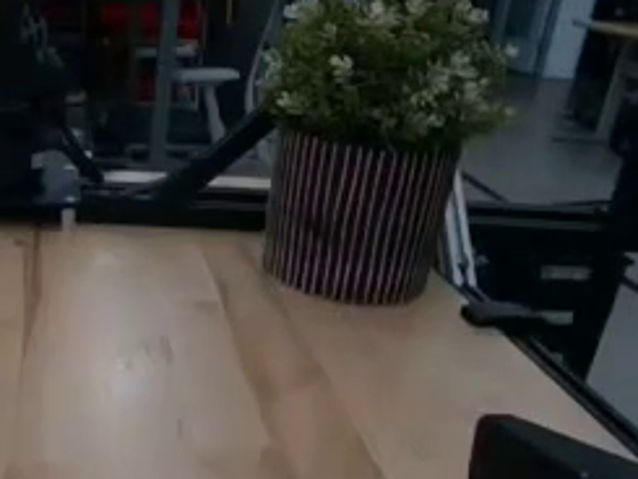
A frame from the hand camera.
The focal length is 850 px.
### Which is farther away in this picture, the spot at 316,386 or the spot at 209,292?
the spot at 209,292

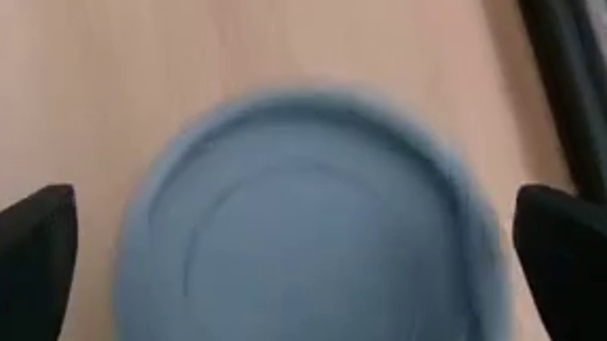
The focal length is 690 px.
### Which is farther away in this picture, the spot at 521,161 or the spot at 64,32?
the spot at 521,161

